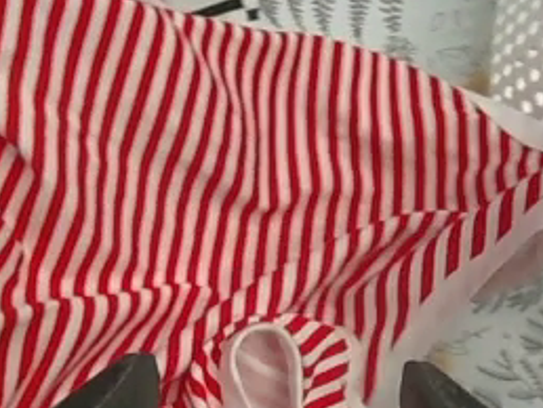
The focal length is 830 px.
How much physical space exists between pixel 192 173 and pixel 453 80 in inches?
6.75

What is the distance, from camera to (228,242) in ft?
1.089

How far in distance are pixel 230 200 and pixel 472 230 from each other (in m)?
0.097

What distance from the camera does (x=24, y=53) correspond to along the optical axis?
0.288 metres

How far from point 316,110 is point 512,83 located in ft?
0.372

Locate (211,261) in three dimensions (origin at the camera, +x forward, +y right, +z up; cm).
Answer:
(32.6, -2.3, -2.3)

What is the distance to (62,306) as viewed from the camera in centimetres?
28.3

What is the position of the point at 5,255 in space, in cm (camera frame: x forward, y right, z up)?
(28.4, -9.1, -1.8)

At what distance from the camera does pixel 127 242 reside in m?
0.312

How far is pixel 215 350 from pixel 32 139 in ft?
0.321

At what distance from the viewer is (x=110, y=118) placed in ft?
1.011

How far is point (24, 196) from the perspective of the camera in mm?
291

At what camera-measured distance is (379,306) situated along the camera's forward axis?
318mm

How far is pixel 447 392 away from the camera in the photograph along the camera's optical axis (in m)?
0.121

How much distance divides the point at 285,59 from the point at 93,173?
9.6cm

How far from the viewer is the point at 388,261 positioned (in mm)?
324

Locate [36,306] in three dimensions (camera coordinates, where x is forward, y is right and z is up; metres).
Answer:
(0.280, -0.080, -0.035)

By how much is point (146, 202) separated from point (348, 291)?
87 mm
